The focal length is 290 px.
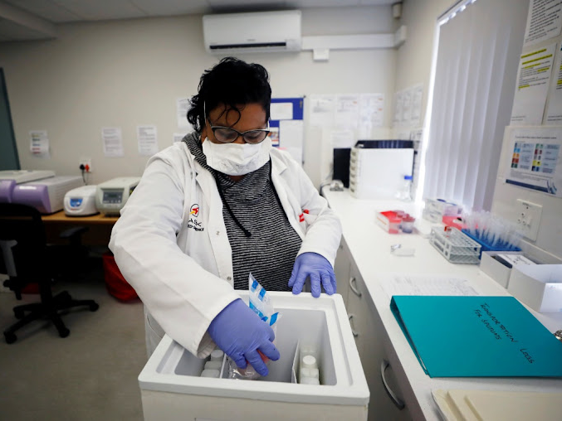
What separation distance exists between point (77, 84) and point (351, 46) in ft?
8.56

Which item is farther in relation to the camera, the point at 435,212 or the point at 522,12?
the point at 435,212

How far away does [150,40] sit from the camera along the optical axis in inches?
102

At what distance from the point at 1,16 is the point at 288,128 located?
2359 millimetres

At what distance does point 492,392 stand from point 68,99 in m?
3.63

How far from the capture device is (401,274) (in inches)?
41.4

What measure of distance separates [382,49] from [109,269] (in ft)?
9.90

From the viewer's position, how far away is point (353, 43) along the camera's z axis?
251 cm

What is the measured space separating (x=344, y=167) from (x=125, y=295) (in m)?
2.22

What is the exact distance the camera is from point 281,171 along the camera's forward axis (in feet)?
3.59

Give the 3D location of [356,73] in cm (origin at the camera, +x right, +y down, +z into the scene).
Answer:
(67, -123, 261)

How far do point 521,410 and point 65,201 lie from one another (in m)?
2.81

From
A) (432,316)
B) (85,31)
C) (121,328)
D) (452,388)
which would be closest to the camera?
(452,388)

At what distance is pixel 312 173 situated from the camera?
284 centimetres

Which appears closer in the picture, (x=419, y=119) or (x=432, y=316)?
(x=432, y=316)

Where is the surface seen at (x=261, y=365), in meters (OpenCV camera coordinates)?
(-0.04, 0.33, 0.61)

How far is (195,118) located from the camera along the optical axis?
3.36 feet

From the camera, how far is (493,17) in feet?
4.43

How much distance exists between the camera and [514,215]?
3.80 feet

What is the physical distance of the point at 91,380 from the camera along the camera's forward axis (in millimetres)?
1628

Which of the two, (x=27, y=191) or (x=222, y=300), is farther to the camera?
(x=27, y=191)

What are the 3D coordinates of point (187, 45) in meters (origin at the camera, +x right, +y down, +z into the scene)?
(-0.86, -1.51, 2.59)

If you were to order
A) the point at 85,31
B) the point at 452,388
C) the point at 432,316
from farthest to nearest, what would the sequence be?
1. the point at 85,31
2. the point at 432,316
3. the point at 452,388
